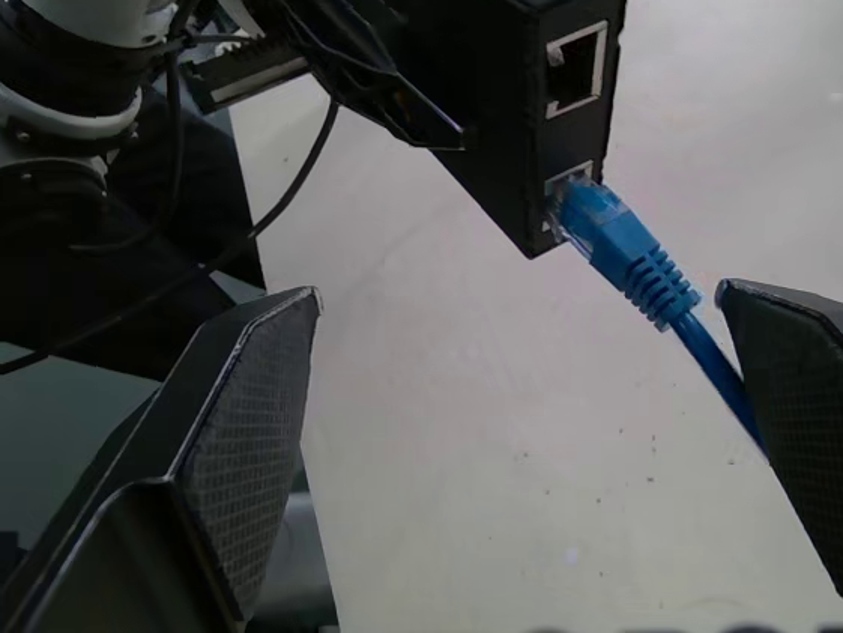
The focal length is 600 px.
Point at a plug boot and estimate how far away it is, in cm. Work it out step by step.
Pixel: (615, 235)
Endpoints: (559, 185), (686, 312)
Apparent size = sqrt((686 - 559)^2 + (312 - 185)^2) = 180 px
True size: about 3.5 cm
Distance = focal length * true size / apparent size = 600 * 3.5 / 180 = 11.7 cm
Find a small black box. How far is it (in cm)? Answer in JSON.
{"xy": [511, 47], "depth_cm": 9.8}
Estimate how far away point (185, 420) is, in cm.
6.2
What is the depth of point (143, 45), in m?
0.213
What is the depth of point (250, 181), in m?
0.389
